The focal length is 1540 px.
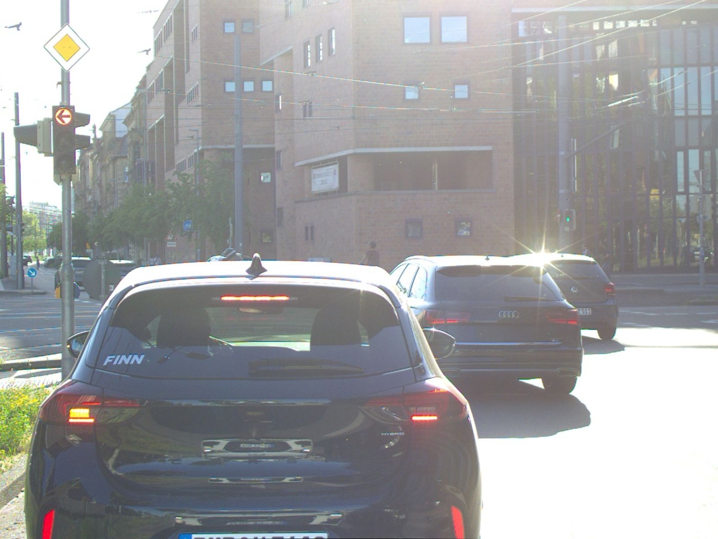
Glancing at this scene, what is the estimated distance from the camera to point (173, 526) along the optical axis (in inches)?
204

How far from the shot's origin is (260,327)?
5.68m

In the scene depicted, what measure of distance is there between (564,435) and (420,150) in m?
64.2

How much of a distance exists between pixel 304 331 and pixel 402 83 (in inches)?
2739

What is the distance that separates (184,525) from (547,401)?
409 inches

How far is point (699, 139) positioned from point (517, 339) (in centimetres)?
5923

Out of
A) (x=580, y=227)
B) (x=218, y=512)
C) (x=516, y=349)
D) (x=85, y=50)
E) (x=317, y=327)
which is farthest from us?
(x=580, y=227)

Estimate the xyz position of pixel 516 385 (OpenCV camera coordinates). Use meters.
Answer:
(1.51, 1.10, 14.80)

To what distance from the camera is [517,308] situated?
576 inches

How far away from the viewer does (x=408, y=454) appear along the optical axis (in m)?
5.40

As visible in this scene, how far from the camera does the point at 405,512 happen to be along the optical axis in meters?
5.24

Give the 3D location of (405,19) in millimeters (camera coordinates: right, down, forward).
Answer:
(2274, -11998, 74562)

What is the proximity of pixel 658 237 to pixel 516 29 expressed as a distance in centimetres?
1211

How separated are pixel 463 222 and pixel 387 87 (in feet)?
24.6

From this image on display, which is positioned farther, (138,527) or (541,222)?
(541,222)

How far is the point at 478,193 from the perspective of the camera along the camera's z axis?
7461cm

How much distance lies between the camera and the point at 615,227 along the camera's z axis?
2884 inches

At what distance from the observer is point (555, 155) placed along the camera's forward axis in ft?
261

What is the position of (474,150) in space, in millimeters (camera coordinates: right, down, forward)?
(5668, -5817, 75717)

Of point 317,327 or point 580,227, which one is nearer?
point 317,327

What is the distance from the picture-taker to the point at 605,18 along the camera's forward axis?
248ft

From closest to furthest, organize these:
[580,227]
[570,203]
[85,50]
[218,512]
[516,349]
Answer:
[218,512]
[516,349]
[85,50]
[580,227]
[570,203]

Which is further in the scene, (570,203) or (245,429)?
(570,203)
